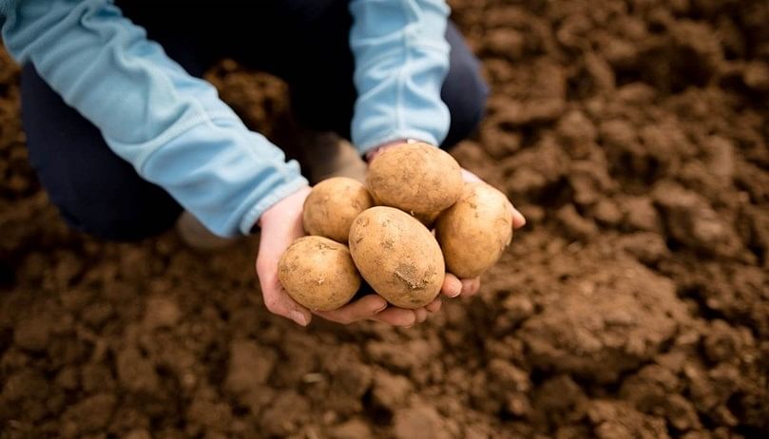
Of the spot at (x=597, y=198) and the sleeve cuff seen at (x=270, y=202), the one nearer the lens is the sleeve cuff seen at (x=270, y=202).
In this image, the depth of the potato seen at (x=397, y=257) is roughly 77.2 centimeters.
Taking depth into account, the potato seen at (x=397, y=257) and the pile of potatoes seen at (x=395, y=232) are 2.3 centimeters apart.
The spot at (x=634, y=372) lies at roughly 97.3 centimeters from the camera.
